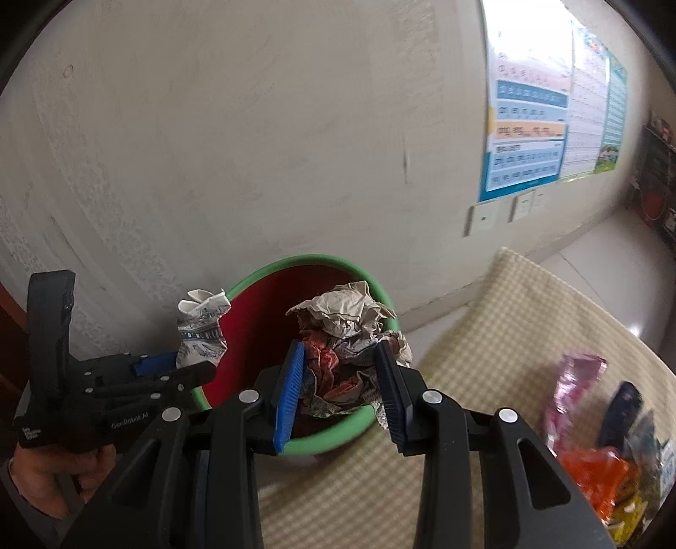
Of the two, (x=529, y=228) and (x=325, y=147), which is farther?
(x=529, y=228)

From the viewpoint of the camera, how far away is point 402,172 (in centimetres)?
40.5

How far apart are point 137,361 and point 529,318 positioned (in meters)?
0.419

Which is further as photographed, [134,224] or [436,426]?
[134,224]

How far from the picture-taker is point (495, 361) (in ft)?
0.765

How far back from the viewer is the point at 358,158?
0.365 meters

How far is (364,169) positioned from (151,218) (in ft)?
1.129

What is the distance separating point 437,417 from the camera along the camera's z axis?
64 mm

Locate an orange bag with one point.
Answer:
(592, 477)

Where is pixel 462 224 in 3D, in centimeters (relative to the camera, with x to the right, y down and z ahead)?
(28.8, -14.1, 54.1)

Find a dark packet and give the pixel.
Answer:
(621, 410)

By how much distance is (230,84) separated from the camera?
0.230 m

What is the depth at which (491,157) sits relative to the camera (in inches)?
16.92

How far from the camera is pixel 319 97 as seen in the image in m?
0.281

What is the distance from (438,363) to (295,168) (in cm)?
31.7

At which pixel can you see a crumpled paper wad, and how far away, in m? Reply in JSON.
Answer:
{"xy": [347, 338], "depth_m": 0.120}

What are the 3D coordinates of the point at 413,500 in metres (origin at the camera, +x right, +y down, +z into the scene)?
(0.067, 0.190, 0.163)

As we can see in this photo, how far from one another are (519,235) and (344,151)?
2.099ft

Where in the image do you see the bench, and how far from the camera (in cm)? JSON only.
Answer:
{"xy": [499, 338], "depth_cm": 24.8}

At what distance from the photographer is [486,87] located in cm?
31.0

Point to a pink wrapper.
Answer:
(571, 389)

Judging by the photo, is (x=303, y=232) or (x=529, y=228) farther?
(x=529, y=228)
